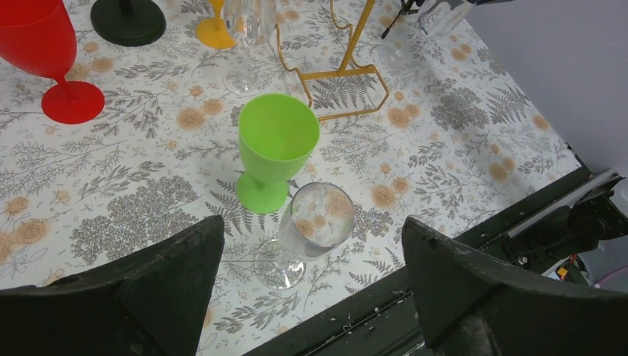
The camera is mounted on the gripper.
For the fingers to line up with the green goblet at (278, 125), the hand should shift 4 cm left.
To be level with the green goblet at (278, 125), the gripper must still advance 21 cm.
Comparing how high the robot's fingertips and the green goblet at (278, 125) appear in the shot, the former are lower.
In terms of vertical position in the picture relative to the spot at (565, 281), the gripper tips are further up.
